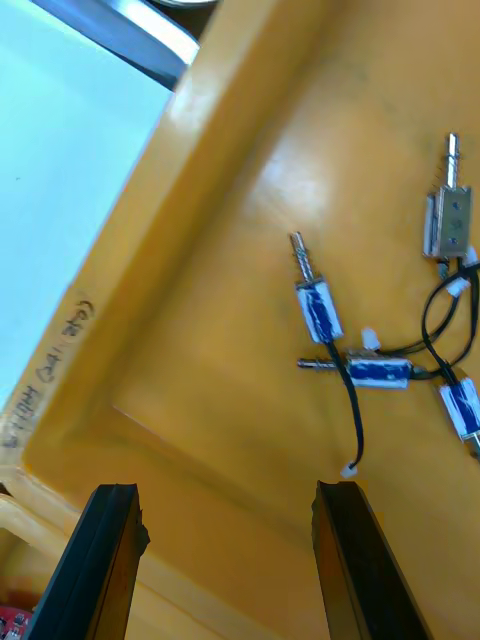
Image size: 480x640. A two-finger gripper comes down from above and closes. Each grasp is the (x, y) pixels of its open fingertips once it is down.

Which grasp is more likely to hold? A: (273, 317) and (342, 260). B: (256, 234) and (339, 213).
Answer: A

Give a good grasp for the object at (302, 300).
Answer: [[284, 341], [365, 322]]

